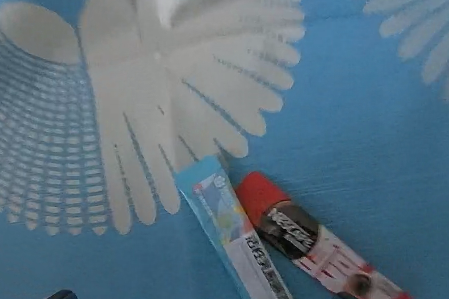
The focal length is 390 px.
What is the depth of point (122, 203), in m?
0.193
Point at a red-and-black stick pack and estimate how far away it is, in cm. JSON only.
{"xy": [316, 245], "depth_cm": 17.1}
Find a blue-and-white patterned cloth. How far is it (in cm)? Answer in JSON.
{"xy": [397, 167], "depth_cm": 16.8}
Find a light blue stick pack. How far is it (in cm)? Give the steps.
Position in the image: (248, 254)
Opposite edges: (229, 271), (266, 250)
Size in the image = √((266 - 229)² + (271 - 250)²) = 43 px
Real size ≈ 2.0 cm
Distance = focal length × real size / size in the image = 390 × 2.0 / 43 = 18.1 cm
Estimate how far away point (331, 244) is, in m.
0.170
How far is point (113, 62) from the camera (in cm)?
19.5
